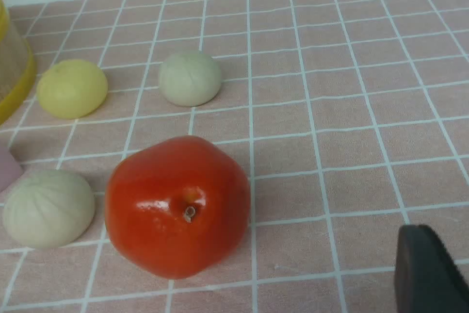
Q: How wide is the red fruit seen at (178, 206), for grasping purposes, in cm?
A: 7.6 cm
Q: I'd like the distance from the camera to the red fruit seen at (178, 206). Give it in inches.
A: 8.4 in
